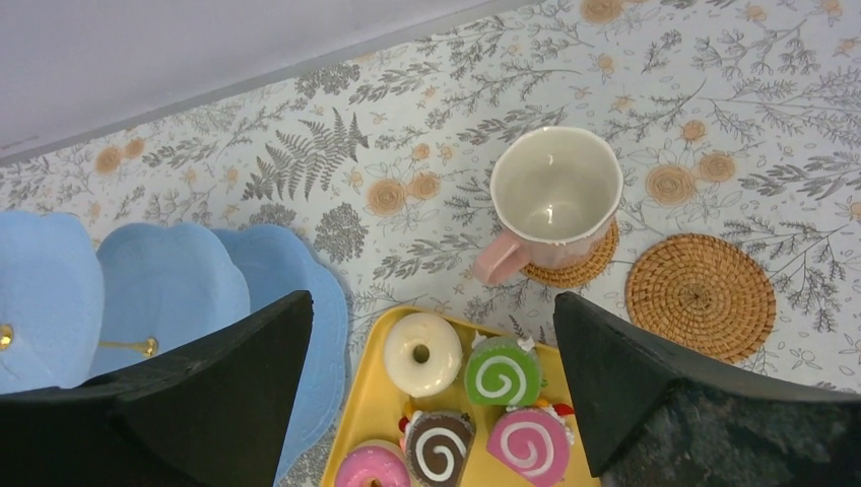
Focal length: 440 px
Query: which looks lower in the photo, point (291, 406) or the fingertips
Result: point (291, 406)
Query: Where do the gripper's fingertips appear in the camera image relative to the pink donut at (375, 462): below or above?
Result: above
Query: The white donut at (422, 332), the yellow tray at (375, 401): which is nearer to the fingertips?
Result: white donut
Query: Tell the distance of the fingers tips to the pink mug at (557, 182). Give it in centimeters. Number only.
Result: 23.3
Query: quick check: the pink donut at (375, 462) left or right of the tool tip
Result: left
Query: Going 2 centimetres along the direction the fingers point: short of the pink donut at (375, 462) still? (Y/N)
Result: N
